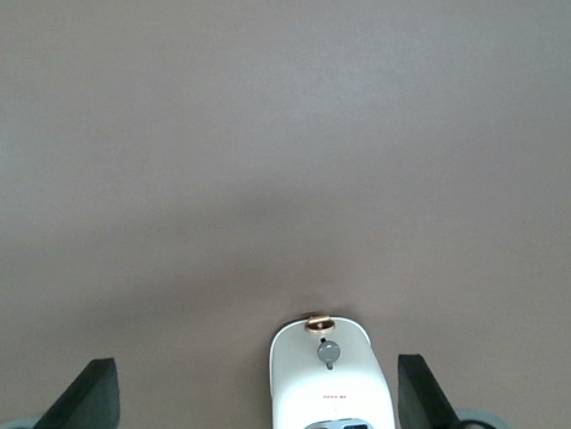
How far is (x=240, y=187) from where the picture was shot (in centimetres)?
62.5

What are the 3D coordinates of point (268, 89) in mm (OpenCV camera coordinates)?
(-22, -161, 602)

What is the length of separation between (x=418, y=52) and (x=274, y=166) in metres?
0.235

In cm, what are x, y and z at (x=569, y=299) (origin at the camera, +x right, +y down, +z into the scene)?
(39.3, 11.7, 65.6)

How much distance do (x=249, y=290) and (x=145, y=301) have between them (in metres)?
0.142

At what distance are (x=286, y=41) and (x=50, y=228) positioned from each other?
15.54 inches

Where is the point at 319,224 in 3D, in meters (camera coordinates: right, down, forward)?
(0.046, 0.013, 0.634)

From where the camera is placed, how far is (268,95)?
60.4 cm

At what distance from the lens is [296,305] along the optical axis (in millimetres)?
654

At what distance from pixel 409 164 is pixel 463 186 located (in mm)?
79

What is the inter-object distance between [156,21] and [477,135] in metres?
0.437

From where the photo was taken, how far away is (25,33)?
0.588 m

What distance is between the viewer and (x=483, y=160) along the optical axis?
2.034ft

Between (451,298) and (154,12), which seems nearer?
(154,12)

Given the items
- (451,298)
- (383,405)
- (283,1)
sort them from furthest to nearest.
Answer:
(451,298), (283,1), (383,405)

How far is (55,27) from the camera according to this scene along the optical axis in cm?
58.7

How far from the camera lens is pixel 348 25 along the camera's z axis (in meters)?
0.589

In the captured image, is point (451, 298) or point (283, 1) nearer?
point (283, 1)

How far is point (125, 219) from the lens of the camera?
2.070 ft

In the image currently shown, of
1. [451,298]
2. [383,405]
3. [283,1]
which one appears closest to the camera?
[383,405]

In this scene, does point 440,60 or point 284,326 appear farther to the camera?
point 284,326

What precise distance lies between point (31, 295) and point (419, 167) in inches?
21.60

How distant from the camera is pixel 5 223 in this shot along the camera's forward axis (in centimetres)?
63.1
